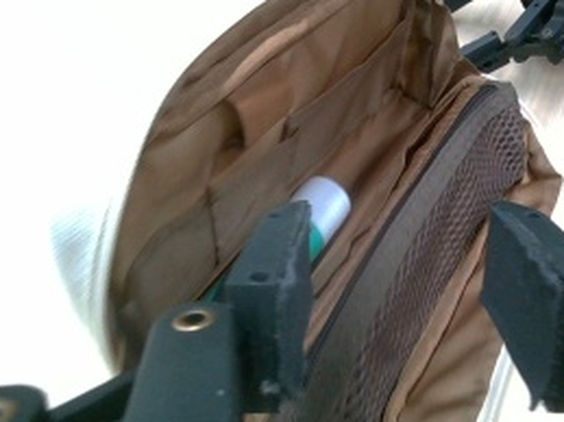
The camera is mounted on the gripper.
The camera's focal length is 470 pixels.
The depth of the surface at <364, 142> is ten inches.
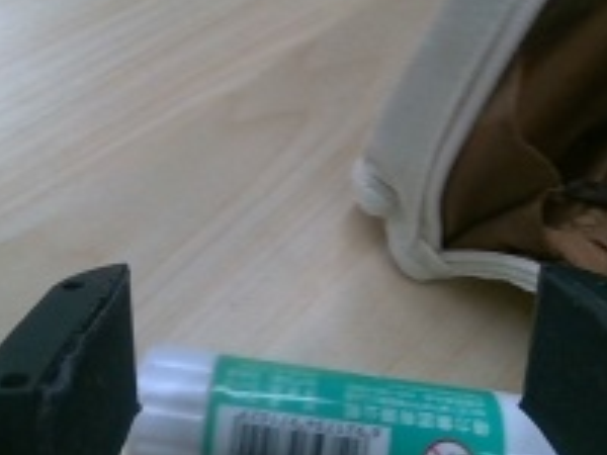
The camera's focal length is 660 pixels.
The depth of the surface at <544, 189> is five inches.
